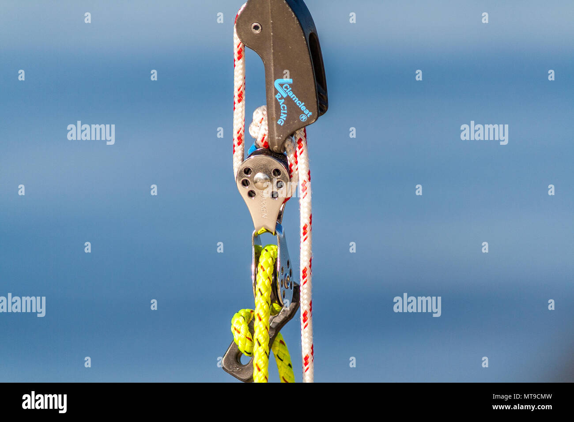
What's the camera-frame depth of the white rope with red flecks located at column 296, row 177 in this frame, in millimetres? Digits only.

370

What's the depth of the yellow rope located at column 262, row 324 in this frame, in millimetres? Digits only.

372

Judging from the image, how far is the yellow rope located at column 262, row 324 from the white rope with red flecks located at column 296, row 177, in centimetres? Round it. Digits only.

6

